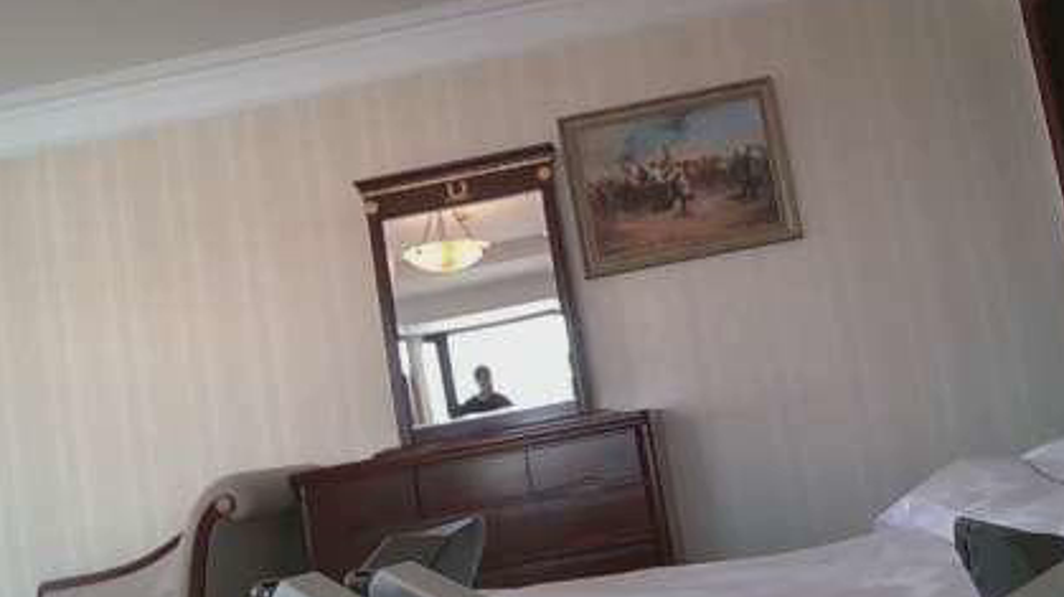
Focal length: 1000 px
In the real world, how wide is the framed painting (m)? 0.78 m
Estimate how far from the lens the framed painting is. In m, please. 3.60 m
